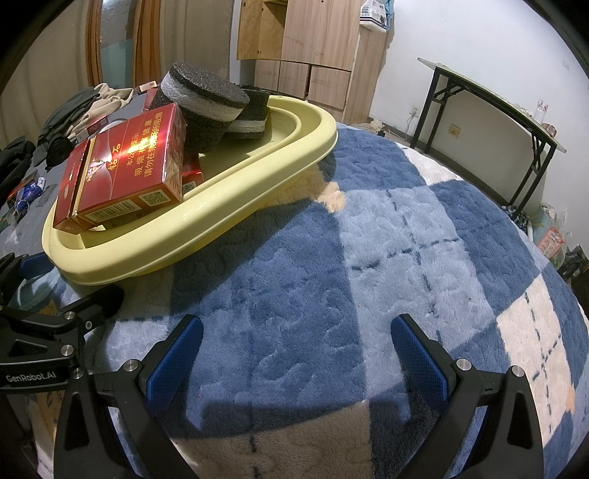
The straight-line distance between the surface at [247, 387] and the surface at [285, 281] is 5.8 centimeters.
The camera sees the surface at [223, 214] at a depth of 10.5 centimeters.
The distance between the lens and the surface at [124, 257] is 8.7 centimeters.
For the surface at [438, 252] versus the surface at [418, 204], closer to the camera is the surface at [438, 252].
